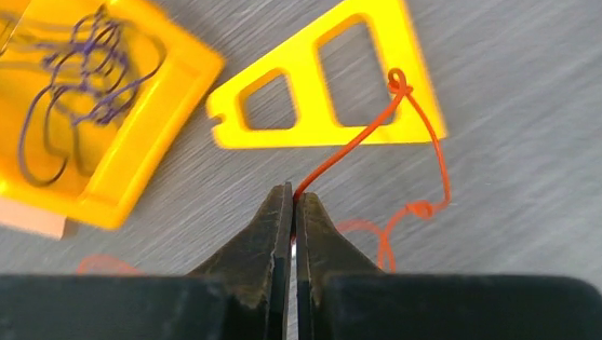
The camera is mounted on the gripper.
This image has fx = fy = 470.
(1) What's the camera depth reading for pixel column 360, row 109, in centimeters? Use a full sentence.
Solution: Pixel column 360, row 109 appears at a camera distance of 27 cm.
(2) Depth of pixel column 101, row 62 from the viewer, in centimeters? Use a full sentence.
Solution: The camera is separated from pixel column 101, row 62 by 31 cm.
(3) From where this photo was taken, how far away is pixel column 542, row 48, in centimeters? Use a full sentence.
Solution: The camera sees pixel column 542, row 48 at a depth of 25 cm.
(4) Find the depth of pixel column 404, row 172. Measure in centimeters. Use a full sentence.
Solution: The camera is separated from pixel column 404, row 172 by 26 cm.
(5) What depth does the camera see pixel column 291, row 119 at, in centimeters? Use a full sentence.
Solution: In camera coordinates, pixel column 291, row 119 has a depth of 28 cm.
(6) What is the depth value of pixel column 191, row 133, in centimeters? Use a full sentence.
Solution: Pixel column 191, row 133 is at a depth of 30 cm.
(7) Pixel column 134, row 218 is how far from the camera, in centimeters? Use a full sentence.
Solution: The camera sees pixel column 134, row 218 at a depth of 30 cm.
